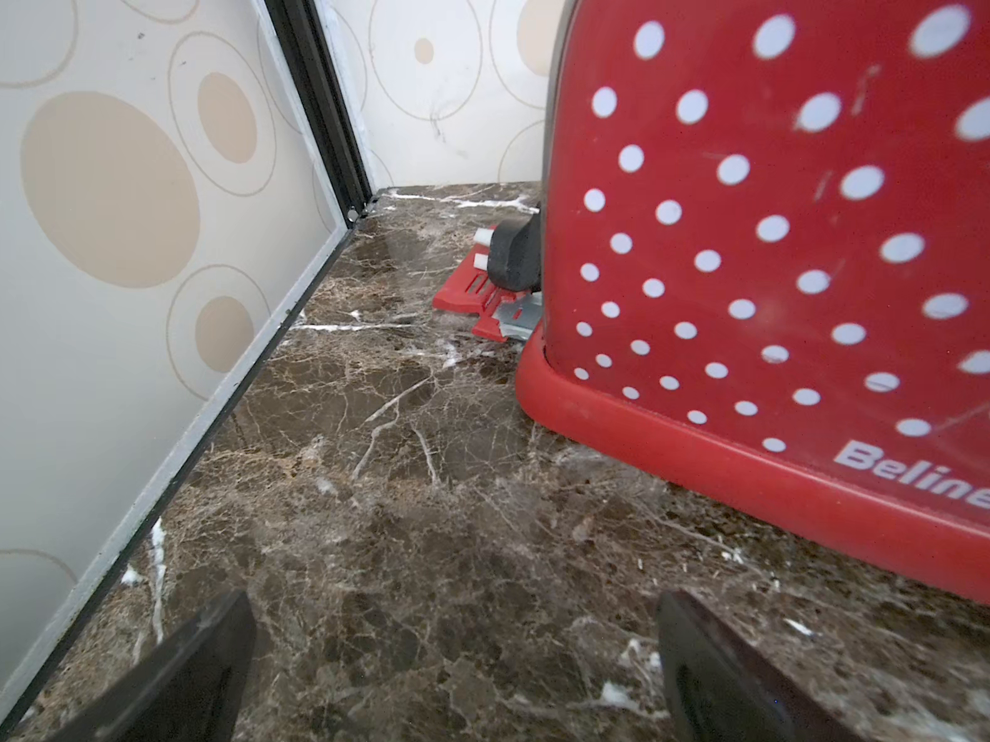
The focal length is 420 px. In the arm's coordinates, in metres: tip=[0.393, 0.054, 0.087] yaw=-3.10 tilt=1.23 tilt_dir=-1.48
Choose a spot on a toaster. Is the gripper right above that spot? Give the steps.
Toaster: at (765, 227)
Going straight down, the gripper lands at: (486, 681)
Error right in the picture ~ 0.085 m
Error up in the picture ~ 0.066 m
Picture right, in the arm's axes = (cos(yaw), sin(yaw)) = (cos(-3.10), sin(-3.10)) = (-0.999, -0.042)
Picture up, in the arm's axes = (-sin(yaw), cos(yaw)) = (0.042, -0.999)
Move = error right * picture right + error up * picture up = 0.085 * (-0.999, -0.042) + 0.066 * (0.042, -0.999) = (-0.082, -0.070) m
Goal = tip + move = (0.393, 0.054) + (-0.082, -0.070) = (0.311, -0.016) m
Distance to move = sqrt((-0.082)**2 + (-0.070)**2) = 0.108 m
Lined up (within 0.02 m)? 0.108 >= 0.02, so no
